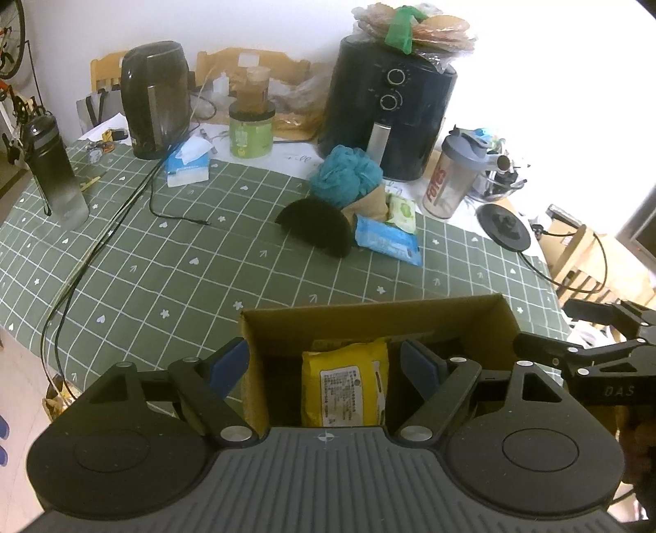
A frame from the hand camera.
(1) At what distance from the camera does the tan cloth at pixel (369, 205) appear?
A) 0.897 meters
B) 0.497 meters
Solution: B
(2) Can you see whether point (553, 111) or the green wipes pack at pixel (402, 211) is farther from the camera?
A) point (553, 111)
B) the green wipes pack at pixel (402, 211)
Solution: A
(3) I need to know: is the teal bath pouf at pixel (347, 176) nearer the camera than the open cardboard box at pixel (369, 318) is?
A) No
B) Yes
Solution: A
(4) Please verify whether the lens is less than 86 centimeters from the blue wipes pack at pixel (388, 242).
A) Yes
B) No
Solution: A
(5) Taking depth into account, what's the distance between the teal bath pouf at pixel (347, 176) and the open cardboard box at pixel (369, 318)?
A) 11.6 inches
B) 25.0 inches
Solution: A
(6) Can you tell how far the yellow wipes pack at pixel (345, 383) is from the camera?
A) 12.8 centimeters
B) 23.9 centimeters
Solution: B
